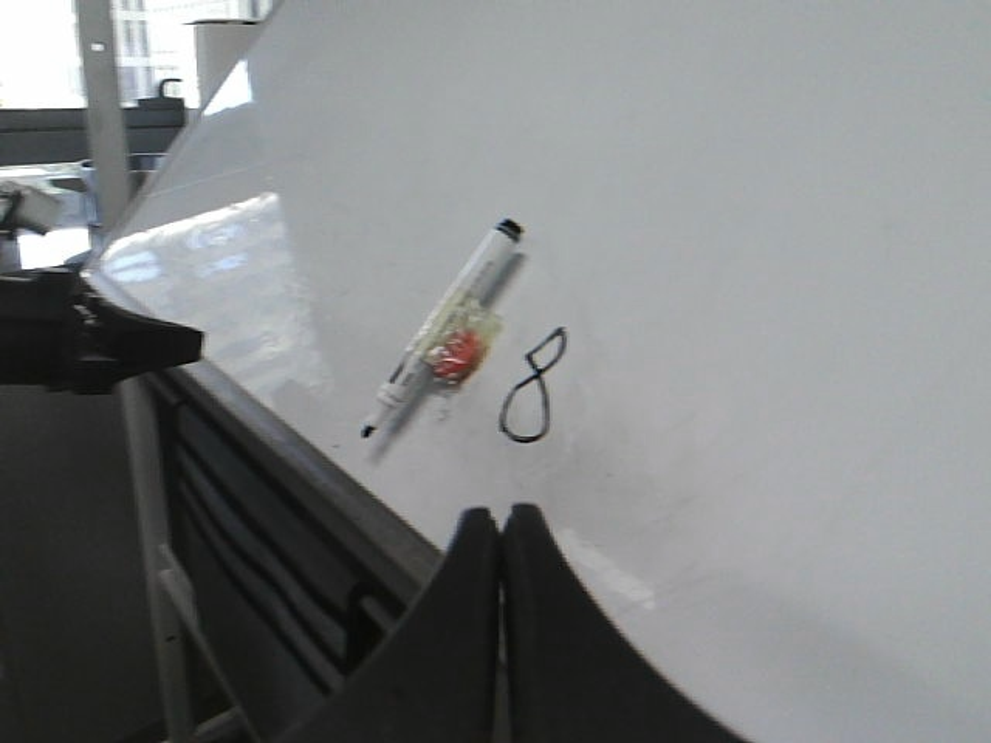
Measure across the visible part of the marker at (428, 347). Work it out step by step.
True size ~ 14.8 cm
Edges: (365, 436), (516, 225)
Size in pixels = sqrt((516 - 365)**2 + (436 - 225)**2) = 259 px
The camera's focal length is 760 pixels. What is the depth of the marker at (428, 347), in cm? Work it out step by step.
Depth = focal length * true size / size in pixels = 760 * 14.8 / 259 = 43.4 cm
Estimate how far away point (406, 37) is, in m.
0.625
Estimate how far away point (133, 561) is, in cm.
112.0
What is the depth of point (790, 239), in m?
0.320
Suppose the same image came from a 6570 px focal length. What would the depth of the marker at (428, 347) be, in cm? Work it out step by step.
Depth = focal length * true size / size in pixels = 6570 * 14.8 / 259 = 375.4 cm
